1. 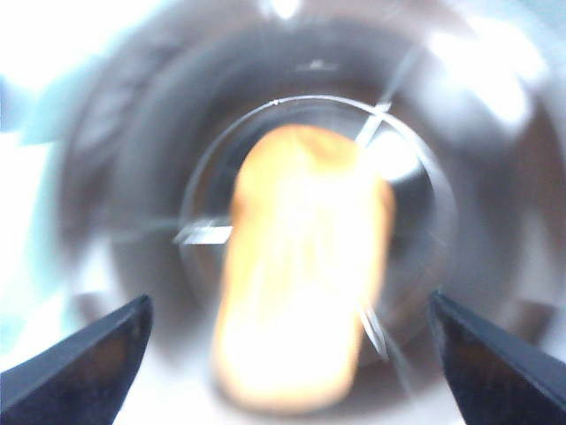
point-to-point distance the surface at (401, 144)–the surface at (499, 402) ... 6 inches
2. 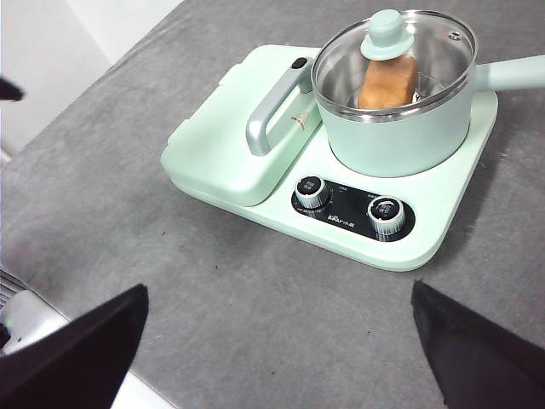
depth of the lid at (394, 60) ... 14 inches
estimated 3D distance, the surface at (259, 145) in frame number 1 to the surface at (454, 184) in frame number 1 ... 5 inches
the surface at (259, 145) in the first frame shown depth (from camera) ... 5 inches
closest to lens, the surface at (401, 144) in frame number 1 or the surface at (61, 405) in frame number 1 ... The surface at (61, 405) in frame number 1
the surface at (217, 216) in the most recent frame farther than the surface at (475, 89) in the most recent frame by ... 6 inches
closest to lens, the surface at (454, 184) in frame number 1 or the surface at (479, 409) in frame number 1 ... The surface at (479, 409) in frame number 1
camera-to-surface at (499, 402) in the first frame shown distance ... 3 inches
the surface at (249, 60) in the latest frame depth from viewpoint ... 22 inches
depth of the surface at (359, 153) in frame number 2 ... 16 inches
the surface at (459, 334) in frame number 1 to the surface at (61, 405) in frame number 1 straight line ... 4 inches
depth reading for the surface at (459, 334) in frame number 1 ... 4 inches
